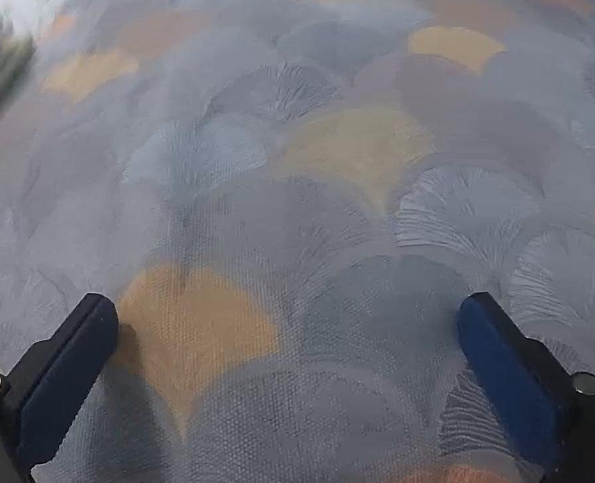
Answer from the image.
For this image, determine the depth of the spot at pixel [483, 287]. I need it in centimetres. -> Depth: 10.8 cm.
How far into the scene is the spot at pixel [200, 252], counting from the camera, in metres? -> About 0.117 m from the camera.
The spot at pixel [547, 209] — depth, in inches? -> Maybe 4.8 in.
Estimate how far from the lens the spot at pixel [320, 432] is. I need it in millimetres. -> Roughly 91 mm.
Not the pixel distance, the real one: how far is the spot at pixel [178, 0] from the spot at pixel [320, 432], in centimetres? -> roughly 23.5 cm
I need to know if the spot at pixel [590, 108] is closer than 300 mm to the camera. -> Yep
